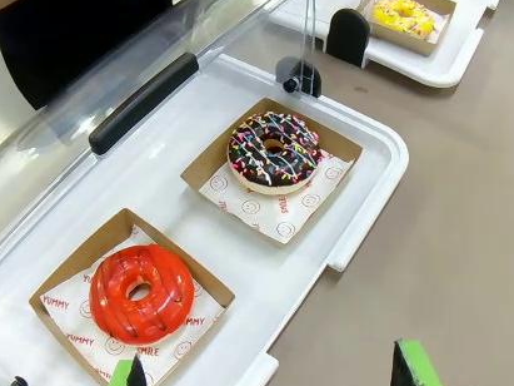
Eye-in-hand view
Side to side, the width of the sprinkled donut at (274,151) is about 9.0 centimetres.
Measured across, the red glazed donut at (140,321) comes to 9.2 centimetres.
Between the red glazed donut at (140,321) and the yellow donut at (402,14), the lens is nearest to the red glazed donut.
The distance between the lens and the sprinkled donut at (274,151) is 45.3 centimetres.
